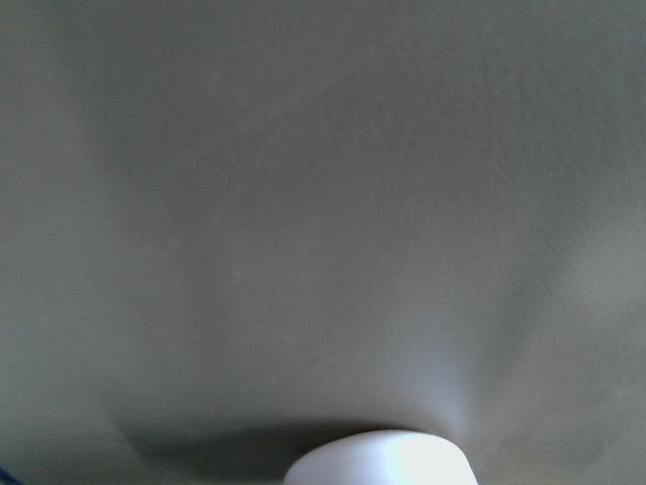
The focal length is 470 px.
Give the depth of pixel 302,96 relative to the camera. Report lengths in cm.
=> 6.1
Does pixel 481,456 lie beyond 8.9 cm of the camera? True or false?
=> True
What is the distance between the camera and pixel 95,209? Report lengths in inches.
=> 3.1
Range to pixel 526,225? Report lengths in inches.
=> 3.0
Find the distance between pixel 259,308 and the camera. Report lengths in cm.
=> 9.7
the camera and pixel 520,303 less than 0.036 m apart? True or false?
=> False
